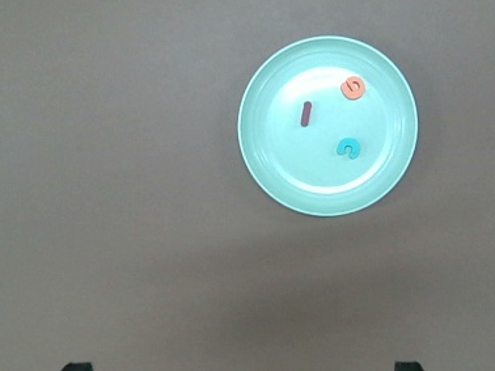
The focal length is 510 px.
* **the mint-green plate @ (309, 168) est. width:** 19.5 cm.
